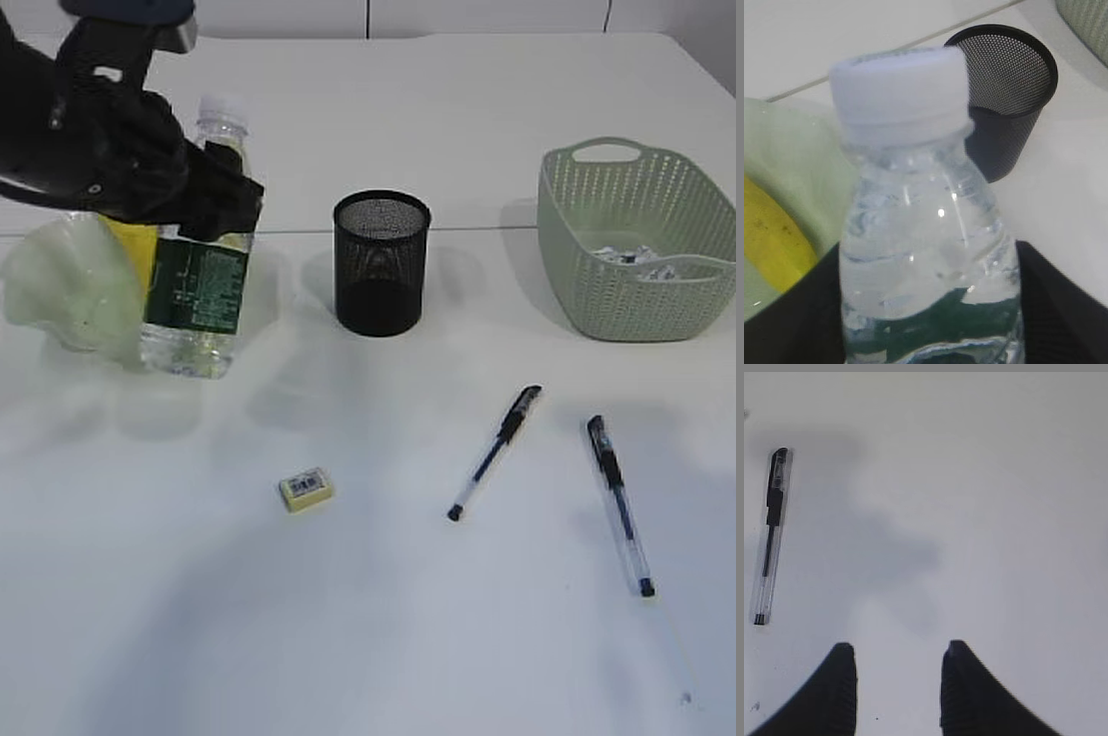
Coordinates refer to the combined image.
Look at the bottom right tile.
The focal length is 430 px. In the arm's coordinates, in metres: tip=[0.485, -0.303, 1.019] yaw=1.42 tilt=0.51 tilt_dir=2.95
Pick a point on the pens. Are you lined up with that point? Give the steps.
Pens: pixel (770, 532)
Where the gripper would land: (884, 618)
Gap right in the image ≈ -0.095 m
Gap up in the image ≈ 0.072 m
Image right, in the arm's axes = (cos(yaw), sin(yaw)) = (cos(1.42), sin(1.42)) = (0.150, 0.989)
Image up, in the arm's axes = (-sin(yaw), cos(yaw)) = (-0.989, 0.150)
Move = gap right · image right + gap up · image up = -0.095 · (0.150, 0.989) + 0.072 · (-0.989, 0.150) = (-0.085, -0.083) m
Target = tip + move = (0.485, -0.303) + (-0.085, -0.083) = (0.400, -0.386) m
Distance to move = √((-0.085)² + (-0.083)²) = 0.119 m
Lined up (within 0.02 m)? 0.119 ≥ 0.02, so no
